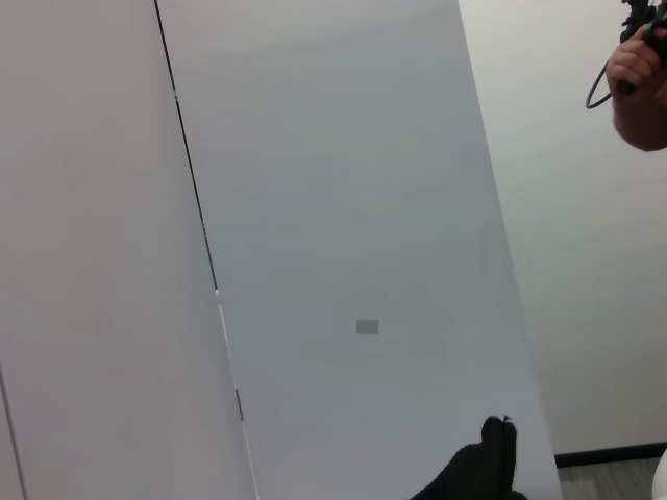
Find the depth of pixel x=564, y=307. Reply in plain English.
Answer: Looking through the camera, pixel x=564, y=307 is about 2.39 m away.
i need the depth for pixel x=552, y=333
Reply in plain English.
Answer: The image puts pixel x=552, y=333 at a depth of 2.41 m.
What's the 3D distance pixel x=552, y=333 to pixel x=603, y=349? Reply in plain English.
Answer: From pixel x=552, y=333 to pixel x=603, y=349 it is 0.19 m.
